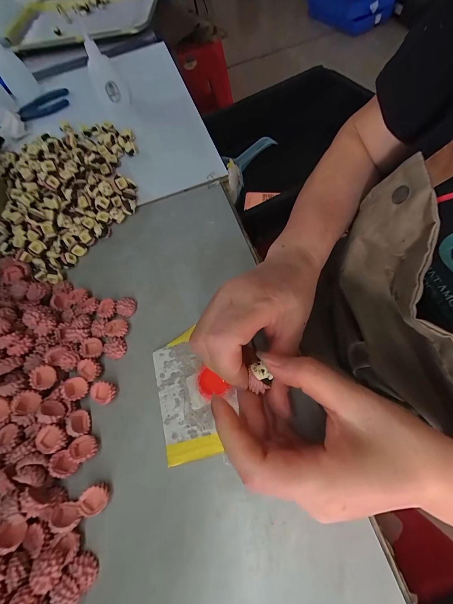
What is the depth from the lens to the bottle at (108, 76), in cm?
37.7
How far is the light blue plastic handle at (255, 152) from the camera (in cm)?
68.3
